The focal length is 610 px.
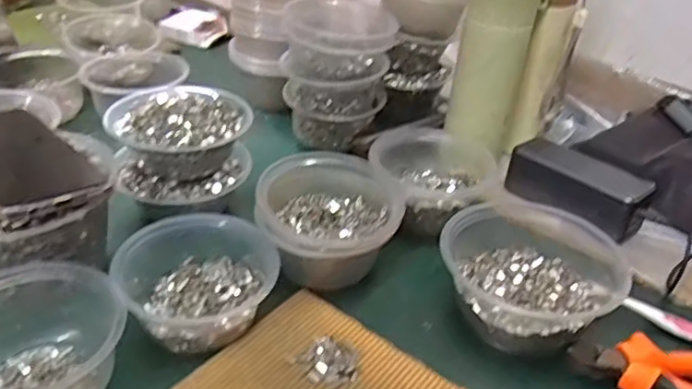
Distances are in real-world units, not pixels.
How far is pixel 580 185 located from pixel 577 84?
22.3 cm

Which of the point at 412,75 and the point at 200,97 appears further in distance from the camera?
the point at 412,75

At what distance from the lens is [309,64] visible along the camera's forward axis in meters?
0.613

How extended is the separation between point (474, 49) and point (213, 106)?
0.252 m

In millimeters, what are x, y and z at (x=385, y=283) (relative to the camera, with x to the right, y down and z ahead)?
(33, 76, 518)

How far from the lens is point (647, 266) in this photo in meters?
0.533

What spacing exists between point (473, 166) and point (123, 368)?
14.01 inches

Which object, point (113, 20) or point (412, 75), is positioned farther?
point (113, 20)

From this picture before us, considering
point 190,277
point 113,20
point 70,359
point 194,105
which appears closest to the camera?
point 70,359

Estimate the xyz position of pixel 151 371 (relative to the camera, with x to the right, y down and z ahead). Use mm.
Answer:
(-133, 122, 418)

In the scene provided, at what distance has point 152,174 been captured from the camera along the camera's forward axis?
1.714 ft

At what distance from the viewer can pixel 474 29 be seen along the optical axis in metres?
0.576

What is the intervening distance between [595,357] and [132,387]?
323mm

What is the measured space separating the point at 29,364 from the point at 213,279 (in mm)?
136

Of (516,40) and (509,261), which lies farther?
(516,40)

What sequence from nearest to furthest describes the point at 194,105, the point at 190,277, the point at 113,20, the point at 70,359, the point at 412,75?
the point at 70,359
the point at 190,277
the point at 194,105
the point at 412,75
the point at 113,20

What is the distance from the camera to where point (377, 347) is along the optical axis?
44.0cm

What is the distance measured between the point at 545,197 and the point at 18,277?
0.465 metres

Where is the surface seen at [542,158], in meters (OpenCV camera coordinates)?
(0.192, -0.036, 0.598)

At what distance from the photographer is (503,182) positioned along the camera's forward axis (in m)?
0.633

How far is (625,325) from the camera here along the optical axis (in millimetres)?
498

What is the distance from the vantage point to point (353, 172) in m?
0.526

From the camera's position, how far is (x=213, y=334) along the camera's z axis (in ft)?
1.367
